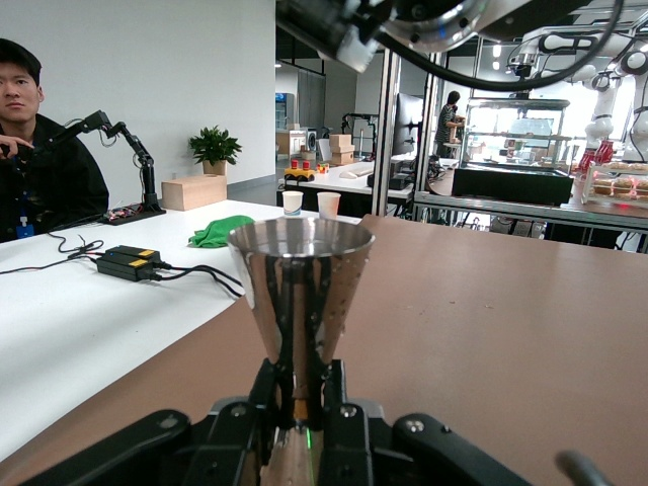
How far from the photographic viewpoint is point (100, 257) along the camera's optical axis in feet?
2.592

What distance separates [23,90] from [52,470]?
57.93 inches

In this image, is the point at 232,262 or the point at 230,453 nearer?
the point at 230,453

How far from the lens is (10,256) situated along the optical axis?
844mm

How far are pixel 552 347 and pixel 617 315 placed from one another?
0.698 feet

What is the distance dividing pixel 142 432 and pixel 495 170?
1877 mm

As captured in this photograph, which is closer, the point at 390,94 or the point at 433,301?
the point at 433,301

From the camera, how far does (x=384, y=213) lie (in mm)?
1320

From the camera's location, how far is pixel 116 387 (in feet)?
1.459

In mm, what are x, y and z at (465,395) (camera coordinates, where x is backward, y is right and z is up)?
(-461, 163, -175)

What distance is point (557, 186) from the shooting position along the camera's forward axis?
164.5 centimetres

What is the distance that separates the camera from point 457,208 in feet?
5.725

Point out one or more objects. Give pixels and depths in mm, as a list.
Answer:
- metal jigger (301, 294): 113 mm

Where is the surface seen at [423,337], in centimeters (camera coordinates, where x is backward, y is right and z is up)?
(-58.4, 14.4, -13.5)

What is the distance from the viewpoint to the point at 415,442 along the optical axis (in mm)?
103

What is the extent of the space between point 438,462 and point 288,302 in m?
0.057

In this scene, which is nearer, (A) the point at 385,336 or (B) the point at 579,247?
(A) the point at 385,336

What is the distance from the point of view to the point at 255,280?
4.49 inches
